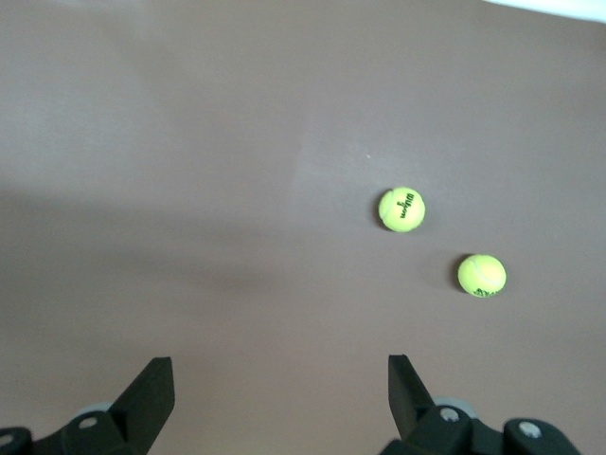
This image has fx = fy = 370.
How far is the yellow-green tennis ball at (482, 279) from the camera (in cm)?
57.3
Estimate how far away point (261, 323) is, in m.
0.621
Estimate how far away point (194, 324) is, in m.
0.622
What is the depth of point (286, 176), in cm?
60.0
